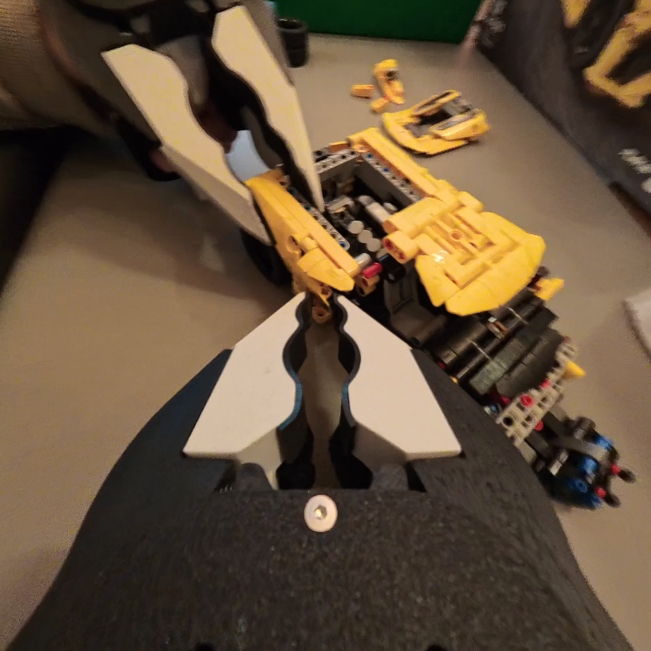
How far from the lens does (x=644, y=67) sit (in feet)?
0.78

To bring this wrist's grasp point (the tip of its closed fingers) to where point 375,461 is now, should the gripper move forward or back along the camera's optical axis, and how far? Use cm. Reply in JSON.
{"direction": "back", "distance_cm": 8.3}

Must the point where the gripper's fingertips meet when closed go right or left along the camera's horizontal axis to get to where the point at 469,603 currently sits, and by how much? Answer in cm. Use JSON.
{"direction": "right", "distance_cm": 2.2}

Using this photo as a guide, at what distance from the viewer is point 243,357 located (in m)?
0.09

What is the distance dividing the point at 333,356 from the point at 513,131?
0.34 m

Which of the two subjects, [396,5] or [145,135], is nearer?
[145,135]

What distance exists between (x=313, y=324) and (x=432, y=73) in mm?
386

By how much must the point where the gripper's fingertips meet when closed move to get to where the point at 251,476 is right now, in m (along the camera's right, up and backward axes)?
(-0.015, -0.047, 0.094)

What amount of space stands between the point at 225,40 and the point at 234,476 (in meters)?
0.19

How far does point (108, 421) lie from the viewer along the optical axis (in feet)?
0.48

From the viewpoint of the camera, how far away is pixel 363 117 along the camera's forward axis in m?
0.29

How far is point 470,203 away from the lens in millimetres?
140

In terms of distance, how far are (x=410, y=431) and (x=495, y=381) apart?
7.7 centimetres

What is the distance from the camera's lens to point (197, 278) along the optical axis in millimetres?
188

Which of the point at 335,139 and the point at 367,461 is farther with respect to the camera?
the point at 335,139

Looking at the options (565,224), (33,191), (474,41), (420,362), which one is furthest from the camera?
(474,41)

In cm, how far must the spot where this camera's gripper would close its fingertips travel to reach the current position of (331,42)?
41.5

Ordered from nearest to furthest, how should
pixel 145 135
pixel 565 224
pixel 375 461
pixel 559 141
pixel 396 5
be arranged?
pixel 375 461, pixel 145 135, pixel 565 224, pixel 559 141, pixel 396 5

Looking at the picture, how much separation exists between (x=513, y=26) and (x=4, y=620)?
644 millimetres

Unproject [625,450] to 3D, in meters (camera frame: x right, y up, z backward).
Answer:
(0.174, -0.073, -0.158)

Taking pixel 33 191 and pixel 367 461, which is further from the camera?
pixel 33 191

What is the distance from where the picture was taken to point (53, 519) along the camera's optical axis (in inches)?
4.96

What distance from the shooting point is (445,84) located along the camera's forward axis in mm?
336

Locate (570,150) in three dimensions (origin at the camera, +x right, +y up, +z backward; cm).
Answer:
(26.3, 18.8, -29.3)

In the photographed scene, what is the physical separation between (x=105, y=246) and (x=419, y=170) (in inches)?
8.64

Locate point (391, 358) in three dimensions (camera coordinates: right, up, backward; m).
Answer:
(0.022, -0.011, -0.091)

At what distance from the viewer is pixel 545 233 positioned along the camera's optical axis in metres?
0.23
